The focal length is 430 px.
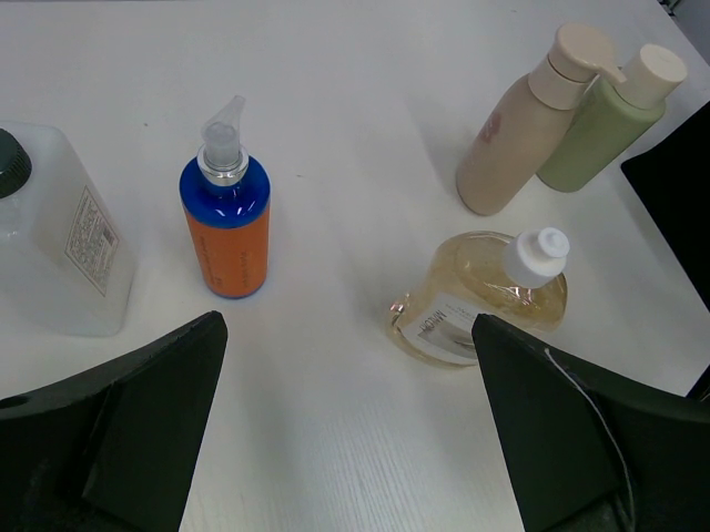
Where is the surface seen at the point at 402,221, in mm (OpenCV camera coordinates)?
(46, -50, 441)

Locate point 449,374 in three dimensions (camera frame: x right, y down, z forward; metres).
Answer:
(0.083, 0.093, 0.384)

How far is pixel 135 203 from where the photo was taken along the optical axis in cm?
39.2

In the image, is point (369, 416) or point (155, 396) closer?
point (155, 396)

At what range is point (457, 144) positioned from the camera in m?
0.501

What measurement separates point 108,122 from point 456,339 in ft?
1.273

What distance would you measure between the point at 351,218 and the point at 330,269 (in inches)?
2.39

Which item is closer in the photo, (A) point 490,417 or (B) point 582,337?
(A) point 490,417

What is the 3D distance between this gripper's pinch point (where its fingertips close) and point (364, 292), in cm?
25.1

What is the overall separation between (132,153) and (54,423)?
1.343ft

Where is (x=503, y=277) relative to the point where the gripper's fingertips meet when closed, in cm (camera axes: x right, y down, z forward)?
(8.8, -1.5, 10.4)

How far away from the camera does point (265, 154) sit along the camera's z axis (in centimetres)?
44.2

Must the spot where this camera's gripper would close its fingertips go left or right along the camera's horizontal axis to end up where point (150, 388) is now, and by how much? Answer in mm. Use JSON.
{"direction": "left", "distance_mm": 44}

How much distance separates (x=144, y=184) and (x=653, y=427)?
42.8 centimetres

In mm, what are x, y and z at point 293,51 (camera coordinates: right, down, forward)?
(-75, -261, 513)

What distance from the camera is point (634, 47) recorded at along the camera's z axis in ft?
2.171

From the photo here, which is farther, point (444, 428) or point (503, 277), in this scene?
point (444, 428)

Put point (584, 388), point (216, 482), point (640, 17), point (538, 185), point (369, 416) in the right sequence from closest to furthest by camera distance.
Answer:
point (584, 388) < point (216, 482) < point (369, 416) < point (538, 185) < point (640, 17)

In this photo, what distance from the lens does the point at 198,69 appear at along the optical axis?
472 mm

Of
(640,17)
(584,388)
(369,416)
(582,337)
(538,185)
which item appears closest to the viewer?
(584,388)

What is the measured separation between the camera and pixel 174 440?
0.355 feet

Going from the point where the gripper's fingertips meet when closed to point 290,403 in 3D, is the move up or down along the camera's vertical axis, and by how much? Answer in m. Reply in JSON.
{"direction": "down", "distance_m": 0.088}

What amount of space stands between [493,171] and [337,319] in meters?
0.203

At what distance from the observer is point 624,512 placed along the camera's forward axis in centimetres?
7.1

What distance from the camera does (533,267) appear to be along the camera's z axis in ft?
0.769

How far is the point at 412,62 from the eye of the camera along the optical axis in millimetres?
546

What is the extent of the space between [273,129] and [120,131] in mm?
149
